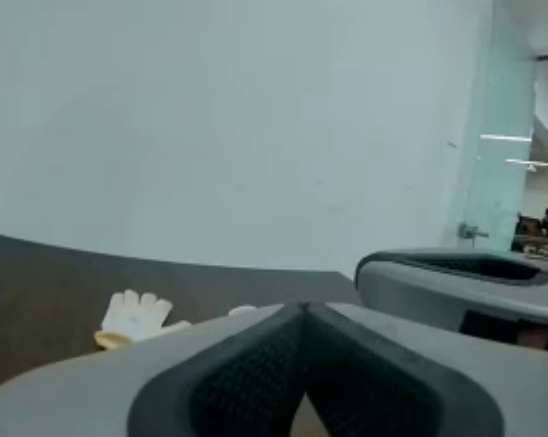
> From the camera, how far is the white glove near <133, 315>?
Roughly 22.8 in.
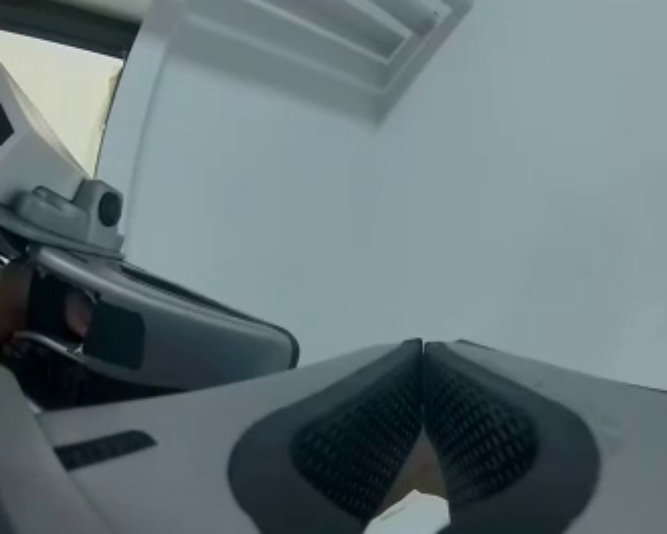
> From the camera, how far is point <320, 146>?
Roughly 52.2 in.
